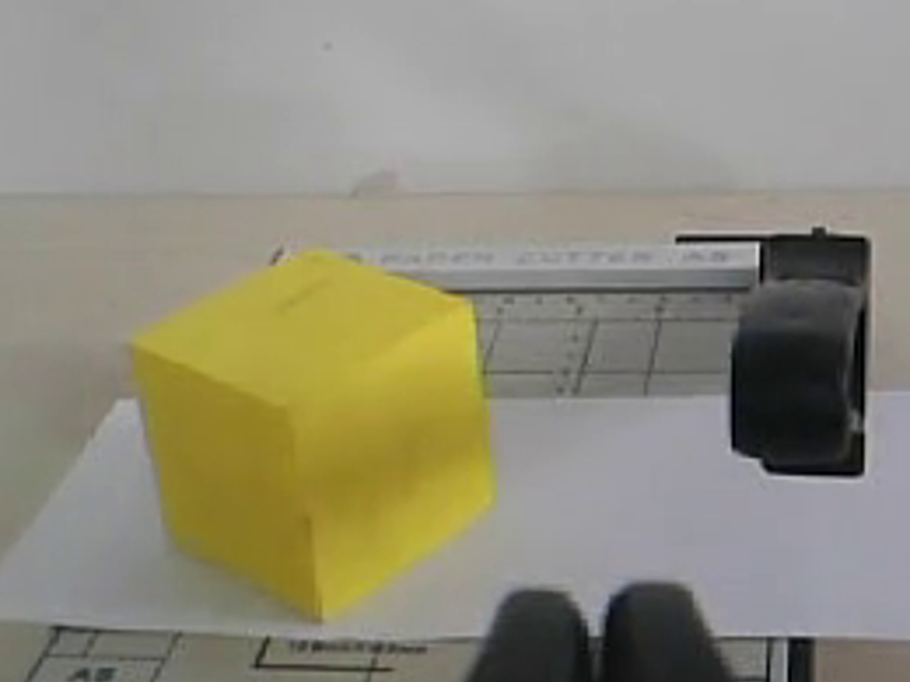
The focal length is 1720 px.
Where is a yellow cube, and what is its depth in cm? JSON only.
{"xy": [316, 424], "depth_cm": 39.3}
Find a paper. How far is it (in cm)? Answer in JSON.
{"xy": [621, 487], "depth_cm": 45.4}
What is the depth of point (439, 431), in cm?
42.7
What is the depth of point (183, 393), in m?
0.41
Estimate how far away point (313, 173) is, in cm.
74.2
